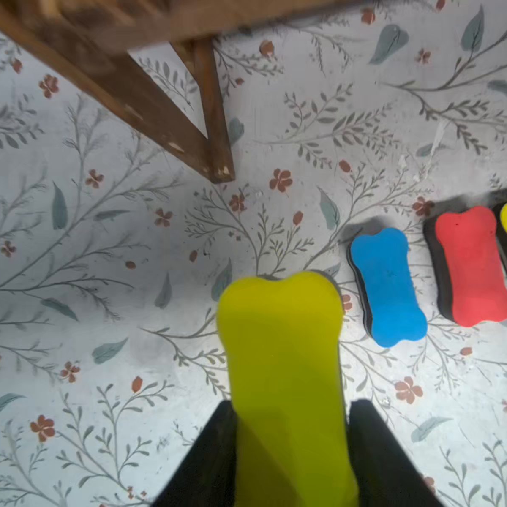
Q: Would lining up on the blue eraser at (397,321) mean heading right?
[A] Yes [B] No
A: [A]
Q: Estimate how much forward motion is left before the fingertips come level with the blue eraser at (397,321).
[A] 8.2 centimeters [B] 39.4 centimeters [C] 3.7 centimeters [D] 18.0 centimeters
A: [A]
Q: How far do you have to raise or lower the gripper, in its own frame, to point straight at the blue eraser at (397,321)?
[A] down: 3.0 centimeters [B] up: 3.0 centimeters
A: [A]
